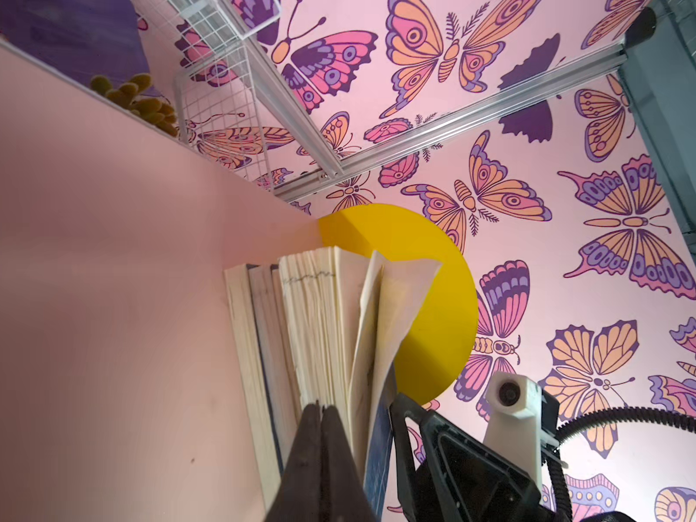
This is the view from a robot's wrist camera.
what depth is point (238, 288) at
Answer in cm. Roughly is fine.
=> Depth: 13cm.
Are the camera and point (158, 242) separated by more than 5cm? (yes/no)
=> Yes
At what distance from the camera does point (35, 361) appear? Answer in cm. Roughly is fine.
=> That's 6cm.
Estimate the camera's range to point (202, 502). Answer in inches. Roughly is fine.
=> That's 4in.
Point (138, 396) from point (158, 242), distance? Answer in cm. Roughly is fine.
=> Around 5cm.
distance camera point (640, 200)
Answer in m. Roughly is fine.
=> The camera is 0.56m from point (640, 200).
